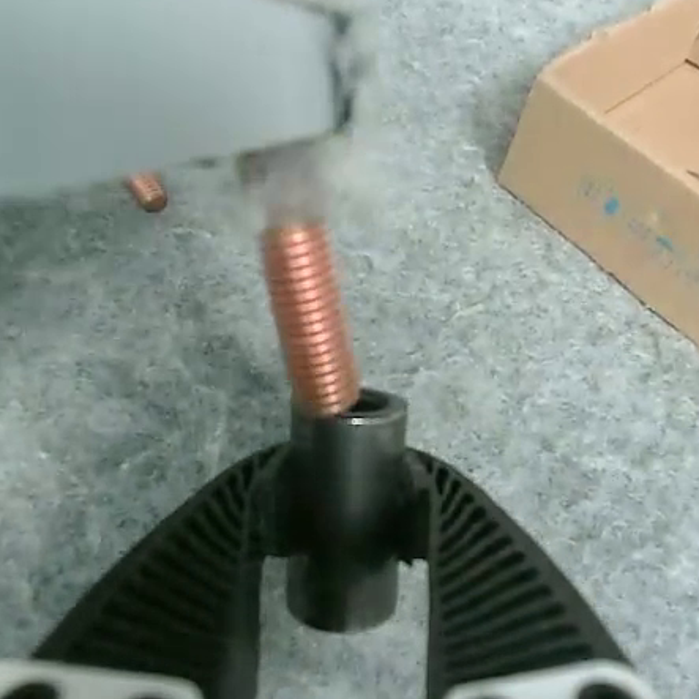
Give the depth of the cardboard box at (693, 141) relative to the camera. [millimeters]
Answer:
around 320 millimeters
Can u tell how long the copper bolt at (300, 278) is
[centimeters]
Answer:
around 2.8 centimeters
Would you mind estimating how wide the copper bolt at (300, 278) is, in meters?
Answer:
around 0.011 meters
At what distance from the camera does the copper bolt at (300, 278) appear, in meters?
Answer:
around 0.106 meters
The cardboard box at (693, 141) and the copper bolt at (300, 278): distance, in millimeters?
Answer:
around 273 millimeters
